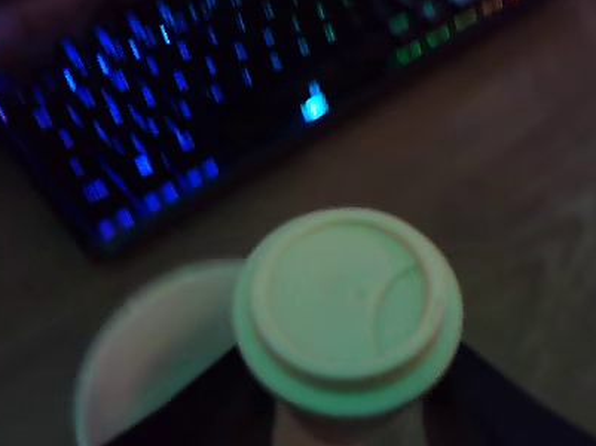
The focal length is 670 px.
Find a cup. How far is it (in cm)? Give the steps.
Pixel: (348, 299)
Opposite edges: (267, 390), (426, 237)
Apparent size = sqrt((426 - 267)^2 + (390 - 237)^2) = 221 px
Actual size ≈ 3.1 cm
Distance from the camera = focal length * actual size / apparent size = 670 * 3.1 / 221 = 9.4 cm
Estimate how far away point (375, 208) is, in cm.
33.8
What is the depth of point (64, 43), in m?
0.371
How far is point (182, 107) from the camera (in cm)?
34.5
